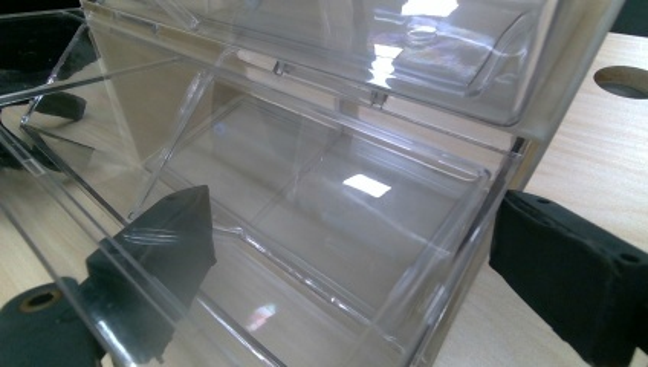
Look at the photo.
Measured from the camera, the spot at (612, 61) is 31.2 cm away.
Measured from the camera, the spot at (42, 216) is 27.7 cm away.
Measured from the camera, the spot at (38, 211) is 28.0 cm away.
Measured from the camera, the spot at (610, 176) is 22.7 cm away.
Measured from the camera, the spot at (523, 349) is 16.9 cm away.
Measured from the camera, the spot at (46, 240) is 25.8 cm away.
